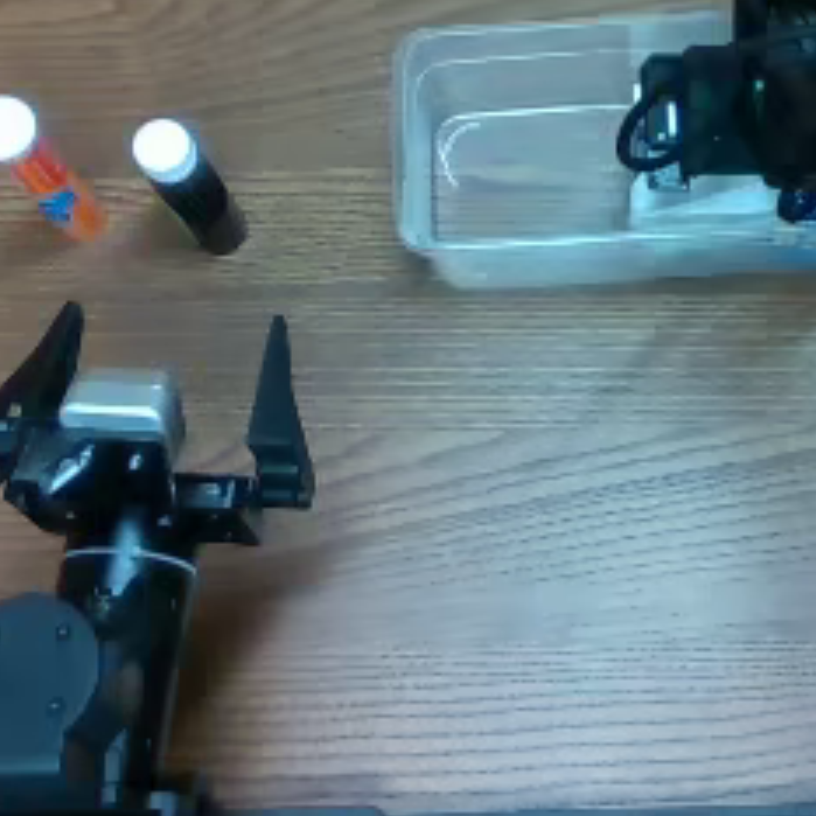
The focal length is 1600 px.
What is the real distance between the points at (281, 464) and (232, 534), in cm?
4.3
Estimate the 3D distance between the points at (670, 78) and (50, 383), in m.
0.331
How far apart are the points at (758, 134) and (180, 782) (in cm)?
39.0
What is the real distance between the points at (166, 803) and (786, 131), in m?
0.391
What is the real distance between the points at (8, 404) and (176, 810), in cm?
18.9
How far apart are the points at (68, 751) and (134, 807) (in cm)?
6.9
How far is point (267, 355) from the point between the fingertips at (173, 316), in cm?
5.7
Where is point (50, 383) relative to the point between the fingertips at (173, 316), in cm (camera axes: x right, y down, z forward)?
-5.6, 3.1, -0.6
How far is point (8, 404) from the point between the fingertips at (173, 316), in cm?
8.6
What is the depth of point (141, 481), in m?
0.712
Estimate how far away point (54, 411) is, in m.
0.749
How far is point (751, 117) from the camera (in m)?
0.758
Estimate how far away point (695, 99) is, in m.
0.777
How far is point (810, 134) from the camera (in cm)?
73.7
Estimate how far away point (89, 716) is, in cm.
59.2
